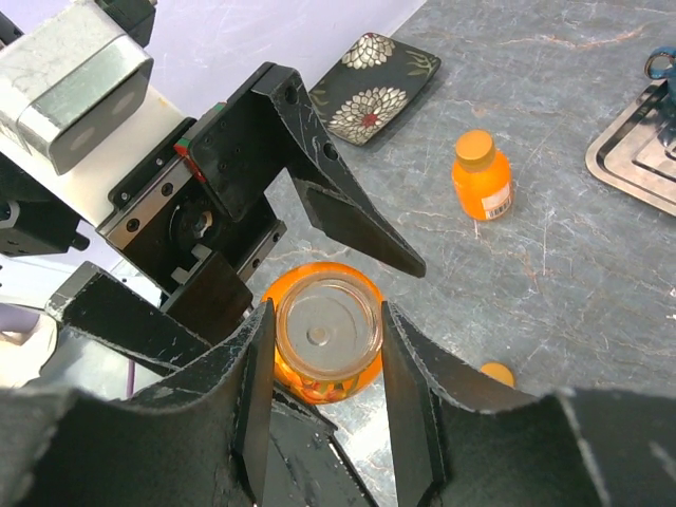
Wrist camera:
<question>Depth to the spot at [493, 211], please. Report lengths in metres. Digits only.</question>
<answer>0.495</answer>
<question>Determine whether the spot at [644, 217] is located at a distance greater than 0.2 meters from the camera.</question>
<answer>yes</answer>
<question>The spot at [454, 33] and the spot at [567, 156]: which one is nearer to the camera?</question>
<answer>spot at [567, 156]</answer>
